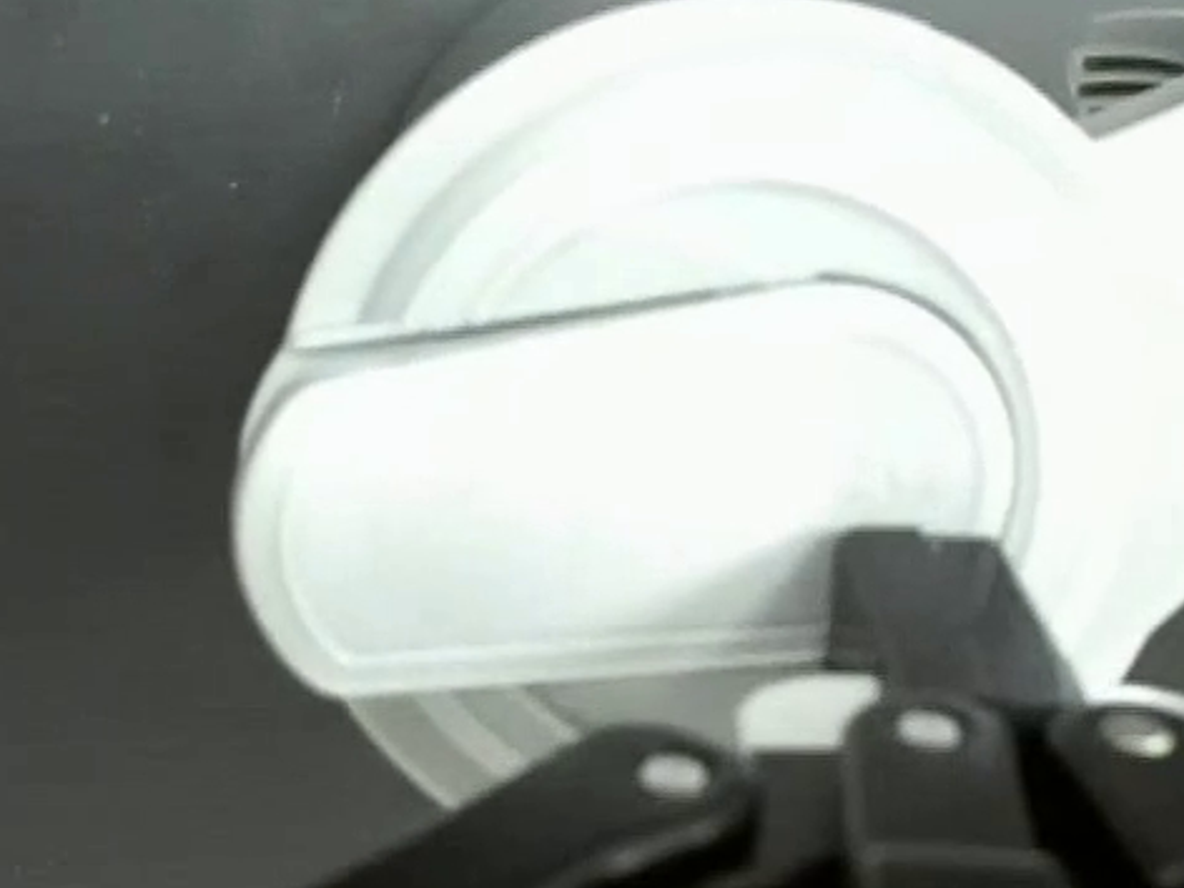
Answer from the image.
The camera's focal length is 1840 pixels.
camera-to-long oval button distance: 17.0 cm.
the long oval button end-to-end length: 7.3 cm.
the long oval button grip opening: 3.5 cm.
